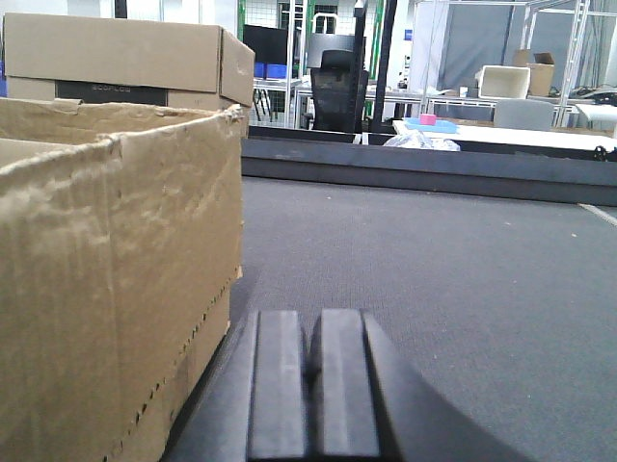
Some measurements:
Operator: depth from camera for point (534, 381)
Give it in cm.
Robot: Roughly 39 centimetres.
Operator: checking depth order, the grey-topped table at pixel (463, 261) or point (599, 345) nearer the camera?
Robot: point (599, 345)
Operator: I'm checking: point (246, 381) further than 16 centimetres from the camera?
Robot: No.
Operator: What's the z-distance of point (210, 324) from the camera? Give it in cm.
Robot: 36 centimetres from the camera.
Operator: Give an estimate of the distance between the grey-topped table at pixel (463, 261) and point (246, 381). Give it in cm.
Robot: Straight line: 59 centimetres.
